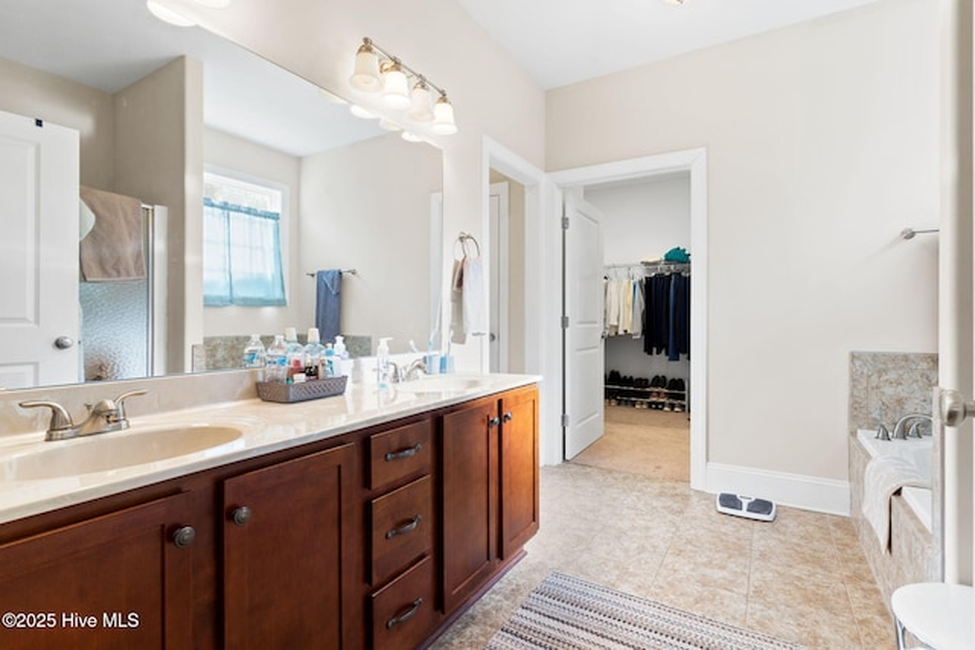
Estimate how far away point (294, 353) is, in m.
1.646
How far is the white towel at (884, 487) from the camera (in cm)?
187.4
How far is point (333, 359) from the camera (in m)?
1.762
